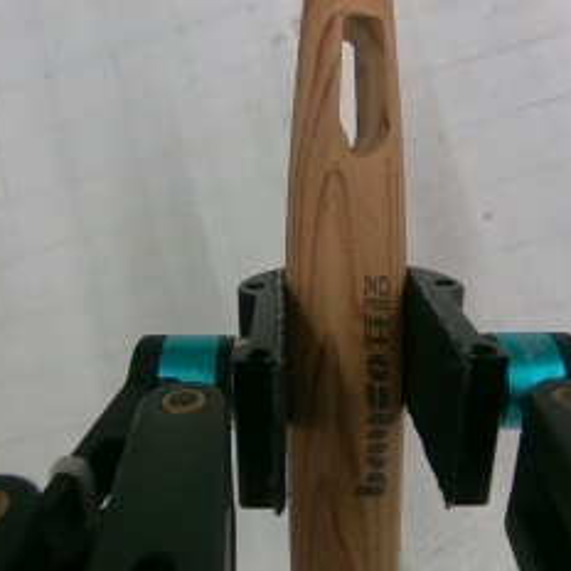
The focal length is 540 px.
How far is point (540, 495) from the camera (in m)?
0.067
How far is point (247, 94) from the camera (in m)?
0.168
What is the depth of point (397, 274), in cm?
9.3
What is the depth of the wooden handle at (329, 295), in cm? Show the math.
Actual size ≈ 2.0 cm
Edges: (286, 295), (402, 295)
Size in pixels = 402 − 286 = 116 px
Depth = focal length × actual size ÷ size in pixels = 540 × 2.0 ÷ 116 = 9.3 cm
